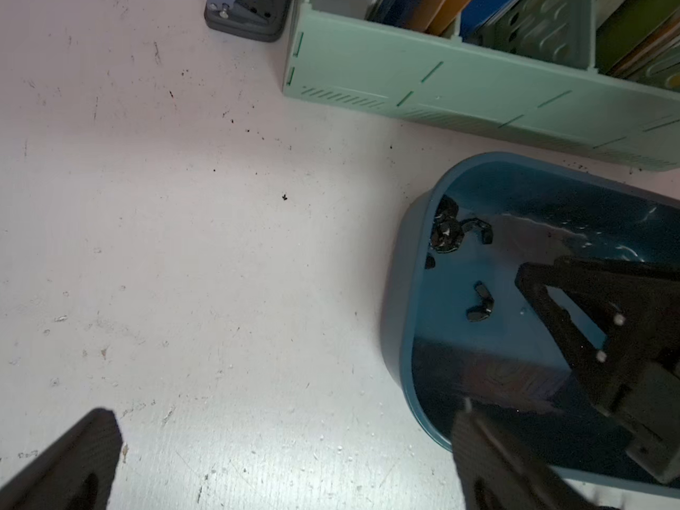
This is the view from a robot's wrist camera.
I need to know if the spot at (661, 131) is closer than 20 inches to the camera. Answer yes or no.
yes

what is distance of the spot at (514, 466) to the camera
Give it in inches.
~3.2 inches

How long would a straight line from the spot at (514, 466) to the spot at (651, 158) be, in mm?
~320 millimetres

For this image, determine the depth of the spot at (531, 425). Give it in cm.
~28.4 centimetres

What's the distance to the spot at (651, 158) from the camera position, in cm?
~30.7 centimetres

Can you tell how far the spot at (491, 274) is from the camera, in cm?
~29.2 centimetres

